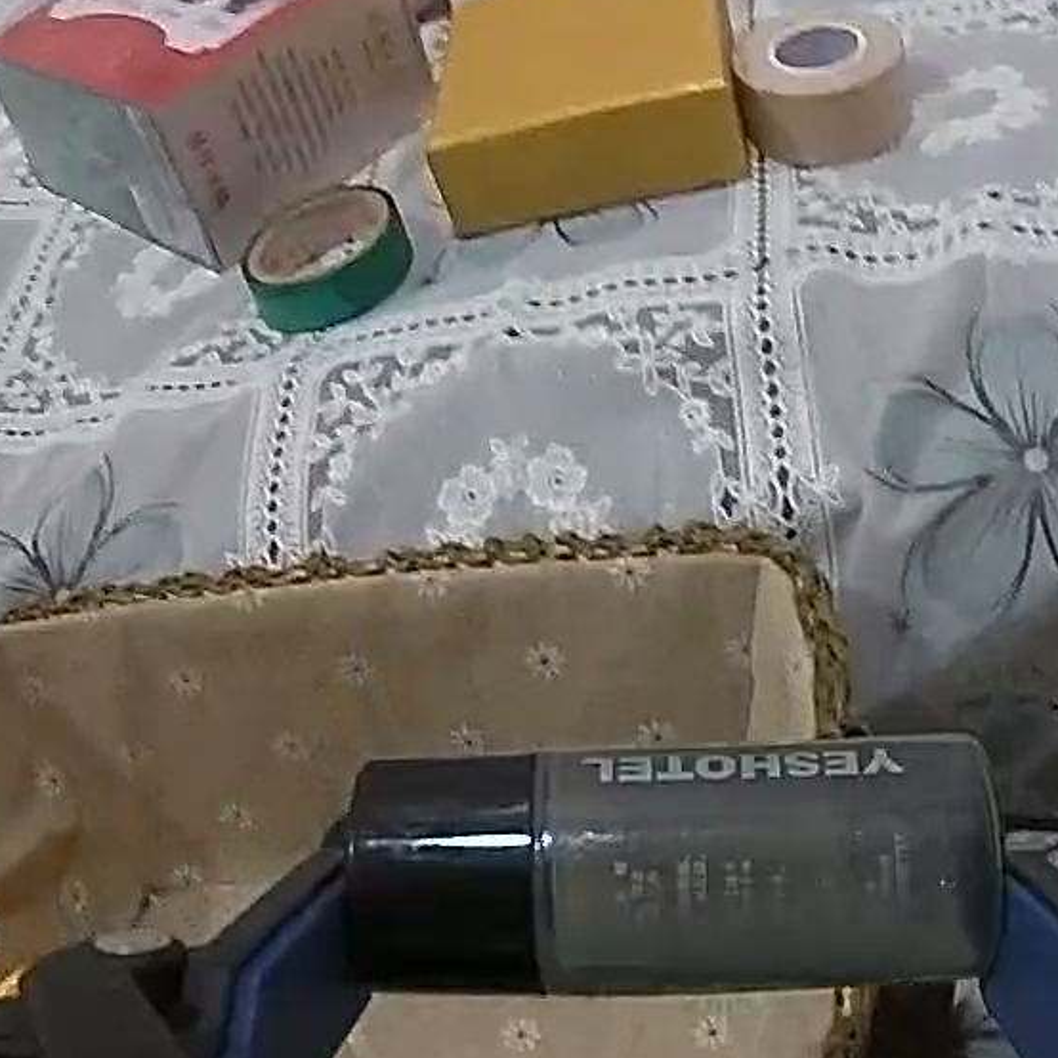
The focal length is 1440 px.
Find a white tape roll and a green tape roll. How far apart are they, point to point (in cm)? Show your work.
White tape roll: at (822, 81), depth ≈ 37.6 cm
Green tape roll: at (323, 260), depth ≈ 39.4 cm
Gap in the image plane ≈ 14.7 cm
Depth gap = 39.4 - 37.6 = 1.8 cm
Straight-line distance = √(gap in the image plane² + depth gap²) = √(14.7² + 1.8²) = 14.8 cm
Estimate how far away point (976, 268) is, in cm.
33.3
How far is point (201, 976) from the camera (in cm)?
10.5
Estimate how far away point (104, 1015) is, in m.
0.082
